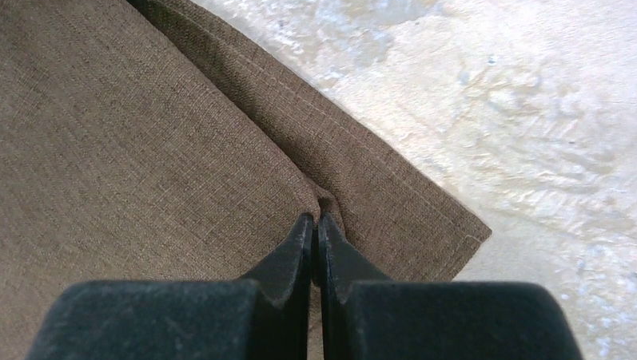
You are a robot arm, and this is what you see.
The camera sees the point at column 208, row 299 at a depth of 1.3 inches.
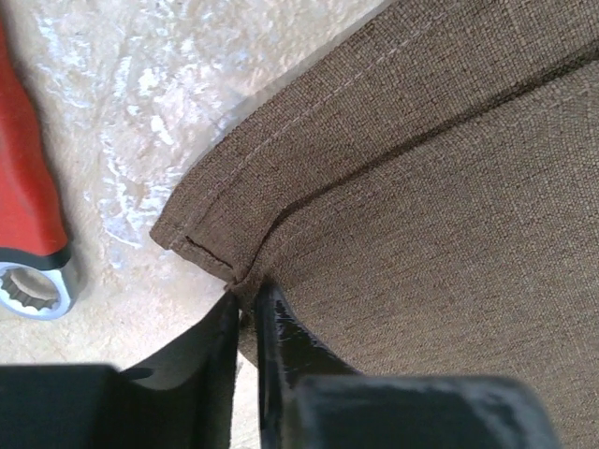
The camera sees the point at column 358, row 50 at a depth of 4.1 inches.
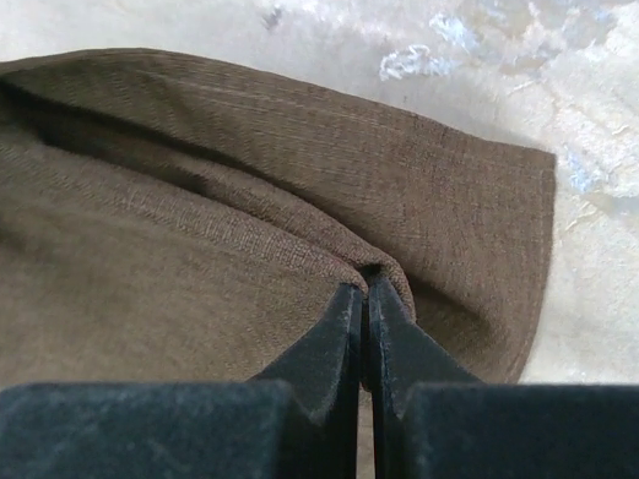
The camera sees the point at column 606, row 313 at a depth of 7.7 inches.
